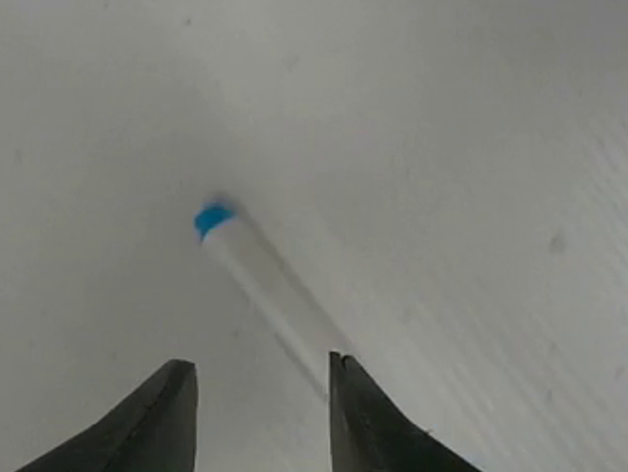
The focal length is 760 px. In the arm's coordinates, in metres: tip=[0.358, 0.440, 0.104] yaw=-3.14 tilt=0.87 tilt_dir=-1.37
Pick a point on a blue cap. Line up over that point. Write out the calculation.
Blue cap: pixel (214, 213)
Going straight down, the gripper lands at: (328, 336)
Gap right in the image ≈ -0.033 m
Gap up in the image ≈ 0.036 m
Image right, in the arm's axes = (cos(yaw), sin(yaw)) = (cos(-3.14), sin(-3.14)) = (-1.000, -0.002)
Image up, in the arm's axes = (-sin(yaw), cos(yaw)) = (0.002, -1.000)
Move = gap right · image right + gap up · image up = -0.033 · (-1.000, -0.002) + 0.036 · (0.002, -1.000) = (0.033, -0.036) m
Goal = tip + move = (0.358, 0.440) + (0.033, -0.036) = (0.391, 0.404) m
Length of the move = √(0.033² + (-0.036)²) = 0.049 m
Lined up already (within 0.02 m)? 0.049 ≥ 0.02, so no
